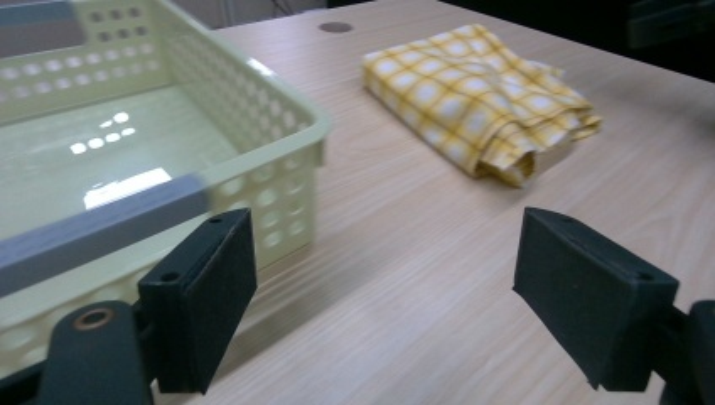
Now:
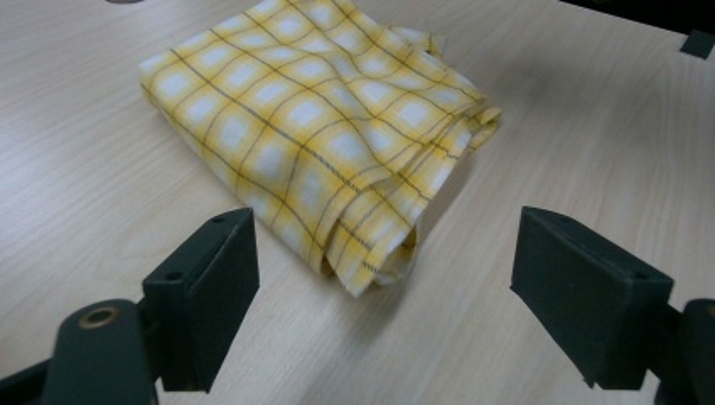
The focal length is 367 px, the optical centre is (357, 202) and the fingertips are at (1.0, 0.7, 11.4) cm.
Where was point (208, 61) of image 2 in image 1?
[408, 58]
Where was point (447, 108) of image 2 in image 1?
[564, 103]
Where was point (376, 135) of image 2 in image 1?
[515, 108]
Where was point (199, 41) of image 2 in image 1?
[401, 48]
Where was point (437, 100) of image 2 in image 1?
[557, 99]
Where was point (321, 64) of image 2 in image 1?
[481, 67]
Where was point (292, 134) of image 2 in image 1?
[468, 92]
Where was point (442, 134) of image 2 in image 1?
[559, 116]
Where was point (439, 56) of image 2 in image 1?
[559, 78]
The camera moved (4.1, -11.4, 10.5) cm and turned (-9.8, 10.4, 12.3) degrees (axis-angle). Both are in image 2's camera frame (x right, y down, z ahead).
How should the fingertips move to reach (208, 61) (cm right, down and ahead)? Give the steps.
In image 1: (408, 58)
Lens distortion: small
Without the rotation = (408, 58) rotated by (9.8, -10.4, -12.3) degrees = (301, -21)
Shift in x = 301 - 208 = 93 px
Pixels from centre = 301 - 357 = -56 px
Depth = (focal length * move right - pixels from centre * move ahead) / shift = (367 * 4.1 - (-56) * 10.5) / 93 = (1504.7 - (-588)) / 93 = 2092.7 / 93 = 22.5 cm
Right of the camera = (x - centre x) * depth / focal length = (208 - 357) * 22.5 / 367 = -9.1 cm
Down from the camera = (y - centre y) * depth / focal length = (61 - 202) * 22.5 / 367 = -8.6 cm
Offset = (right, down, depth) - fingertips = (-9.1, -8.6, 22.5) - (1.0, 0.7, 11.4) = (-10.1, -9.3, 11.1) cm
Between the fingers? no
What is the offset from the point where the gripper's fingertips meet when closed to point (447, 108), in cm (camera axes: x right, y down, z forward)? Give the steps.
In image 1: (564, 103)
Lens distortion: small
Without the rotation = (564, 103) rotated by (9.8, -10.4, -12.3) degrees = (463, 7)
Shift in y = 7 - 108 = -101 px
Pixels from centre = 7 - 202 = -195 px
Depth = (focal length * move down - pixels from centre * move ahead) / shift = (367 * (-11.4) - (-195) * 10.5) / (-101) = (-4183.8 - (-2047.5)) / (-101) = -2136.3 / (-101) = 21.2 cm
Right of the camera = (x - centre x) * depth / focal length = (447 - 357) * 21.2 / 367 = 5.2 cm
Down from the camera = (y - centre y) * depth / focal length = (108 - 202) * 21.2 / 367 = -5.4 cm
Offset = (right, down, depth) - fingertips = (5.2, -5.4, 21.2) - (1.0, 0.7, 11.4) = (4.2, -6.1, 9.8) cm
Between the fingers? no
